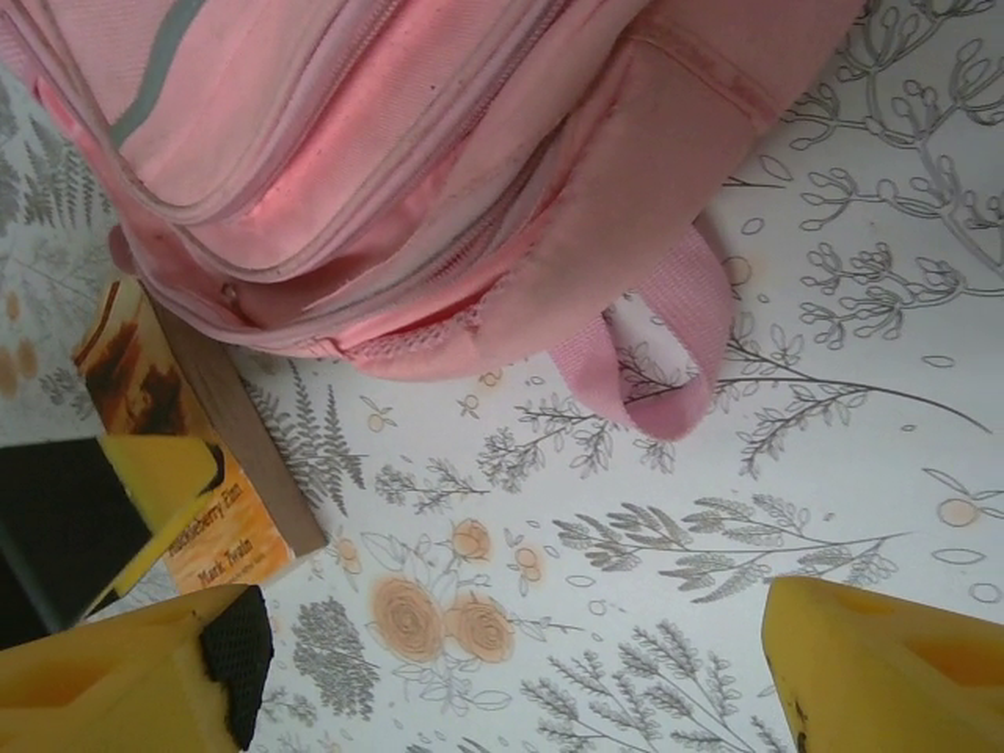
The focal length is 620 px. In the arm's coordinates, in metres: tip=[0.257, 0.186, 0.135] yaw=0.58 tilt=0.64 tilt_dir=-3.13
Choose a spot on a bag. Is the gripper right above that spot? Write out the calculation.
Bag: pixel (410, 189)
Where the gripper would land: (711, 449)
Error right in the picture: about -0.077 m
Error up in the picture: about 0.081 m
Picture right, in the arm's axes = (cos(yaw), sin(yaw)) = (cos(0.58), sin(0.58)) = (0.836, 0.548)
Picture up, in the arm's axes = (-sin(yaw), cos(yaw)) = (-0.548, 0.836)
Move = error right * picture right + error up * picture up = -0.077 * (0.836, 0.548) + 0.081 * (-0.548, 0.836) = (-0.109, 0.026) m
Target = tip + move = (0.257, 0.186) + (-0.109, 0.026) = (0.148, 0.212) m
Distance to move = sqrt((-0.109)^2 + 0.026^2) = 0.112 m
Lined up (within 0.02 m)? 0.112 >= 0.02, so no
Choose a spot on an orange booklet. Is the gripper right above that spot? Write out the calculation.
Orange booklet: pixel (159, 377)
Where the gripper would land: (711, 449)
Error right in the picture: about -0.260 m
Error up in the picture: about 0.015 m
Picture right, in the arm's axes = (cos(yaw), sin(yaw)) = (cos(0.58), sin(0.58)) = (0.836, 0.548)
Picture up, in the arm's axes = (-sin(yaw), cos(yaw)) = (-0.548, 0.836)
Move = error right * picture right + error up * picture up = -0.260 * (0.836, 0.548) + 0.015 * (-0.548, 0.836) = (-0.226, -0.130) m
Target = tip + move = (0.257, 0.186) + (-0.226, -0.130) = (0.031, 0.056) m
Distance to move = sqrt((-0.226)^2 + (-0.130)^2) = 0.261 m
Lined up (within 0.02 m)? 0.261 >= 0.02, so no
